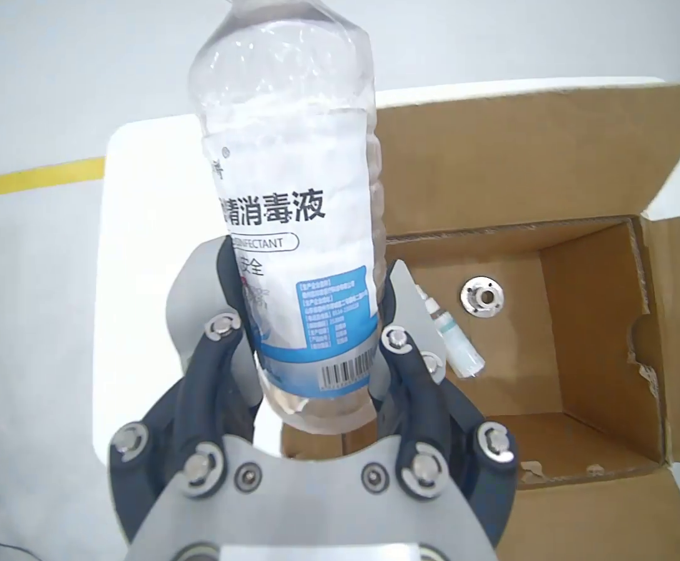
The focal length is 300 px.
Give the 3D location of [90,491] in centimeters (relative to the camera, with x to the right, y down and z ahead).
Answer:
(-93.2, 79.6, 100.7)

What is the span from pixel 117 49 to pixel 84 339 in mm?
1321

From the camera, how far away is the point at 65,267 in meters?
1.10

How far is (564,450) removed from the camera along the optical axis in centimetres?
31.9

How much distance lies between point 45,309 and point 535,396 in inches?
63.52

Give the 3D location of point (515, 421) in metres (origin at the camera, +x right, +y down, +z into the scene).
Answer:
(0.230, 0.184, 0.405)

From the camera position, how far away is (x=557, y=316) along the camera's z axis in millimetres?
421

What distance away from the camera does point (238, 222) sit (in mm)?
93

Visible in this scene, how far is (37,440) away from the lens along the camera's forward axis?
1.03 m

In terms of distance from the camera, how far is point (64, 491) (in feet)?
3.30

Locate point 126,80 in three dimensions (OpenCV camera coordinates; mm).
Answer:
(-956, -899, 1182)

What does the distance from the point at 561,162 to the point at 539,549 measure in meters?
0.31

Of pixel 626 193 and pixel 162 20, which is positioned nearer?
pixel 626 193

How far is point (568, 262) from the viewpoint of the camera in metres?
0.39

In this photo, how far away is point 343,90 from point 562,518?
0.35 meters

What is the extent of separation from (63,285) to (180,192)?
3.501ft

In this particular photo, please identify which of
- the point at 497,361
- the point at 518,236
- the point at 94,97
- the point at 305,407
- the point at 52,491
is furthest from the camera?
the point at 94,97

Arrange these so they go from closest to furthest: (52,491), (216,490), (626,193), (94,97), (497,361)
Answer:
1. (216,490)
2. (626,193)
3. (497,361)
4. (52,491)
5. (94,97)

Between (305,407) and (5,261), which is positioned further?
(5,261)

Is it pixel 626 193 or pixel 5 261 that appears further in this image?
pixel 5 261

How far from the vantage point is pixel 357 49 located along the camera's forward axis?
0.09 metres

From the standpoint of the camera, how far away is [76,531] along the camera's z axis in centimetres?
99.2

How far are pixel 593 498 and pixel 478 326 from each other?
0.22m
